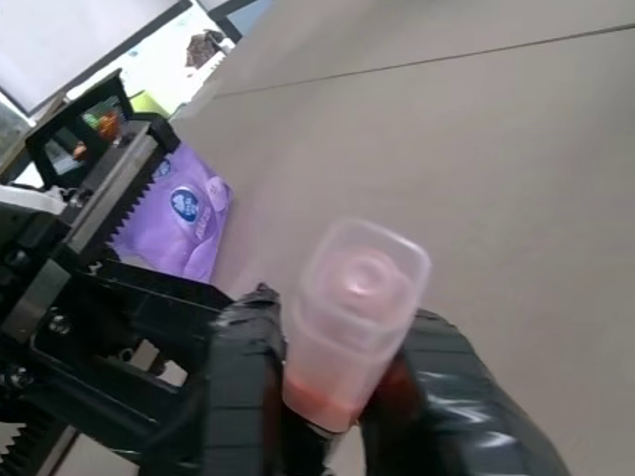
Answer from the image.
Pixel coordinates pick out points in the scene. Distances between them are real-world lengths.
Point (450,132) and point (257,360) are 24.6 cm apart.
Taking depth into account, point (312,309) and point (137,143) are 10.4 cm apart.
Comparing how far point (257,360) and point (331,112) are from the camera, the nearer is point (257,360).
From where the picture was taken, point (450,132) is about 29.8 cm away.
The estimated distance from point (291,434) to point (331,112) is 34.3 cm.
